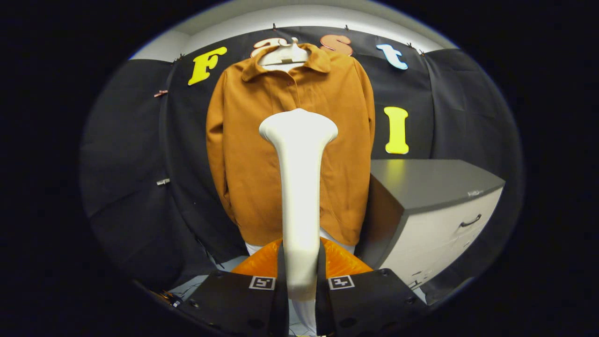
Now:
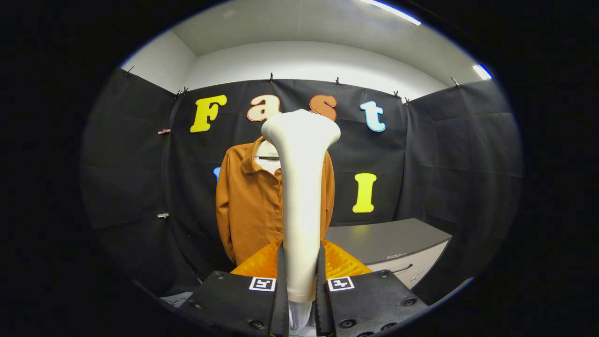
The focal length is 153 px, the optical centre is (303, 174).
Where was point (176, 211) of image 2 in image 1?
[178, 174]
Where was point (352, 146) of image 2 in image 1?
[376, 80]
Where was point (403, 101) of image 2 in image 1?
[419, 52]
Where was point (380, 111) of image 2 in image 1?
[398, 53]
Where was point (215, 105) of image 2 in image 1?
[214, 56]
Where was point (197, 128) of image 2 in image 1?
[195, 79]
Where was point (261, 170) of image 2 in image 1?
[270, 72]
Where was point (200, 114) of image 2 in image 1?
[199, 67]
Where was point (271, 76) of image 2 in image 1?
[274, 26]
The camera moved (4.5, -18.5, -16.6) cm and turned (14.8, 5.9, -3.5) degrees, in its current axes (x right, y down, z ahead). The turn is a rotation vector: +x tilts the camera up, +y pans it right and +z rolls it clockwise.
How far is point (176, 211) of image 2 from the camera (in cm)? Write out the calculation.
In image 1: (178, 174)
Lens distortion: too large to triangulate
Depth by eye: about 82.2 cm
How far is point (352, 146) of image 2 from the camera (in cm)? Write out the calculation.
In image 1: (376, 80)
Lens distortion: too large to triangulate
Depth by eye: about 95.9 cm
